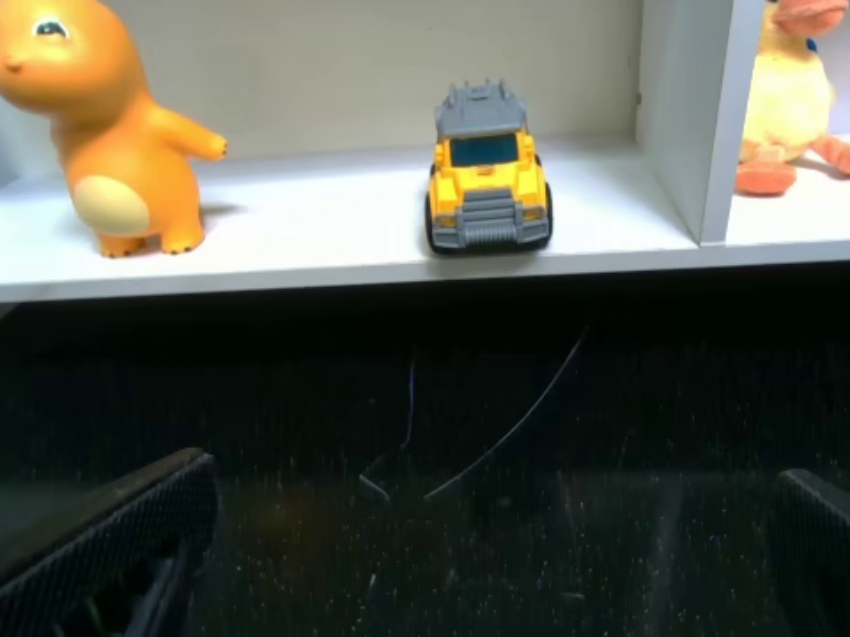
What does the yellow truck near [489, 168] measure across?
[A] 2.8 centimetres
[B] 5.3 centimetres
B
